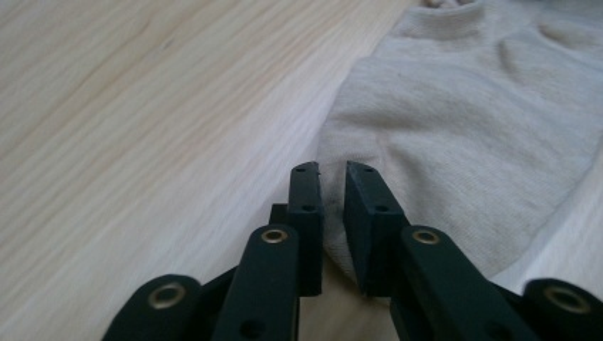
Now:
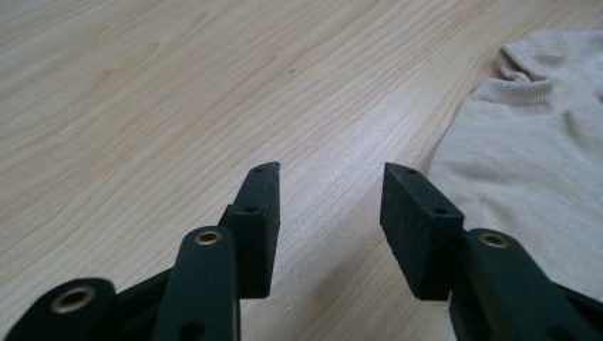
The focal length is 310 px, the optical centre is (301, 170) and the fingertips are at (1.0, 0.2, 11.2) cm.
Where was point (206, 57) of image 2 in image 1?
[60, 26]
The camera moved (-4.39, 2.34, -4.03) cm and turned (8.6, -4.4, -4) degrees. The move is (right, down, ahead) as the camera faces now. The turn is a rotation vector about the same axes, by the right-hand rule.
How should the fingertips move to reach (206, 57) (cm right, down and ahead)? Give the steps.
Match in image 1: (60, 26)
Lens distortion: small
Without the rotation = (60, 26) rotated by (-8.6, 4.4, 4) degrees = (116, 71)
Shift in x = 116 − 206 = -90 px
Pixels from centre = 116 − 301 = -185 px
Depth = (focal length × move right − pixels from centre × move ahead) / shift = (310 × (-4.39) − (-185) × (-4.03)) / (-90) = (-1360.9 − 745.55) / (-90) = -2106.45 / (-90) = 23.4 cm
Right of the camera = (x − centre x) × depth / focal length = (206 − 301) × 23.4 / 310 = -7.2 cm
Down from the camera = (y − centre y) × depth / focal length = (57 − 170) × 23.4 / 310 = -8.5 cm
From the fingertips = (right, down, depth) − fingertips = (-7.2, -8.5, 23.4) − (1.0, 0.2, 11.2) = (-8.2, -8.7, 12.2) cm
Between the fingers? no
